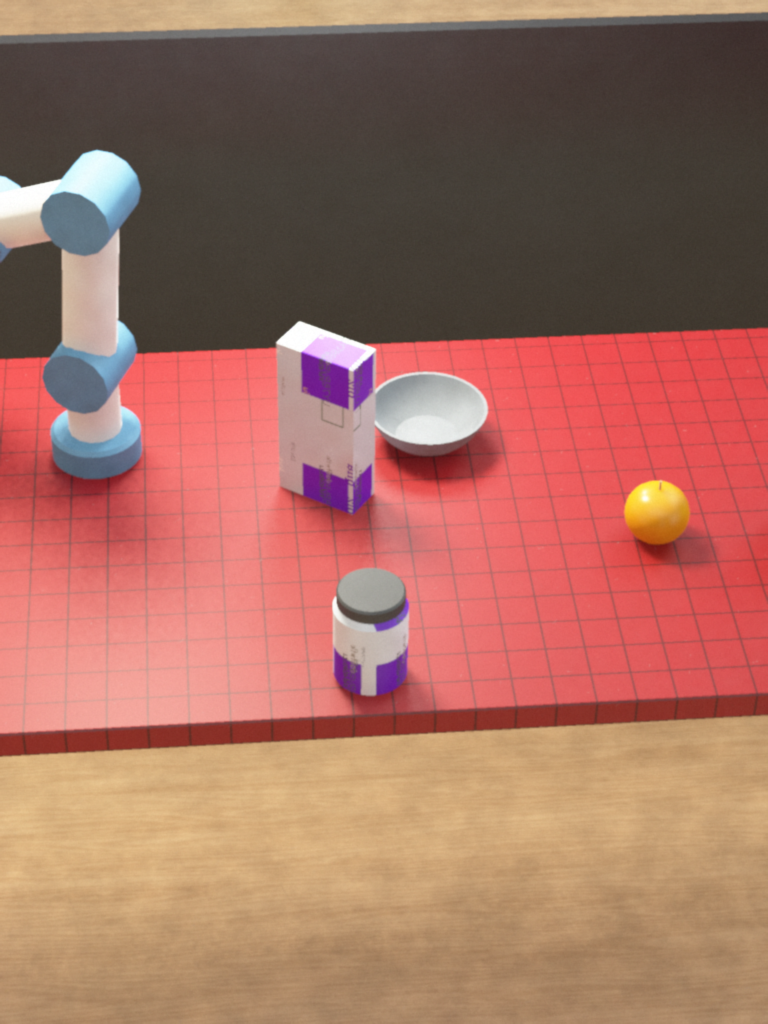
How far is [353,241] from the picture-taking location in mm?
2759

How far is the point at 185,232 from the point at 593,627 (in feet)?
2.793

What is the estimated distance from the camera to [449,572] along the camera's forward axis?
2.208m

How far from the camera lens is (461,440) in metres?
2.310

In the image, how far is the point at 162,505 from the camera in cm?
228.1

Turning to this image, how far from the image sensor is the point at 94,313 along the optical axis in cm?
219.8

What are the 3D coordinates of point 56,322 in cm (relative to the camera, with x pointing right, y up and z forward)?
(-40.3, 23.3, 279.6)

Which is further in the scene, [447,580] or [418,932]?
[418,932]

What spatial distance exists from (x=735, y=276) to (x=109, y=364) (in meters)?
0.943

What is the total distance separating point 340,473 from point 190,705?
1.024 feet

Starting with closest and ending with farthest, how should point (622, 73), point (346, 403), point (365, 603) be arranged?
point (365, 603) < point (346, 403) < point (622, 73)

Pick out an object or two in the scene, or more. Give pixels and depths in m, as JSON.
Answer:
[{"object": "box", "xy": [326, 417], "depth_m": 2.213}, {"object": "jar", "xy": [370, 631], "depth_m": 2.017}]

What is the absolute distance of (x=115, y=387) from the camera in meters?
2.262

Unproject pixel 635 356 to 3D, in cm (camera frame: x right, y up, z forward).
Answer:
(27.5, 17.0, 248.7)

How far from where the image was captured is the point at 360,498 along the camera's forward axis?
2274mm

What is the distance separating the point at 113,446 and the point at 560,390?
0.488 meters

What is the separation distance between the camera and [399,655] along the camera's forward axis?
2.052 metres

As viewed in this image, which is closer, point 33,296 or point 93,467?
point 93,467
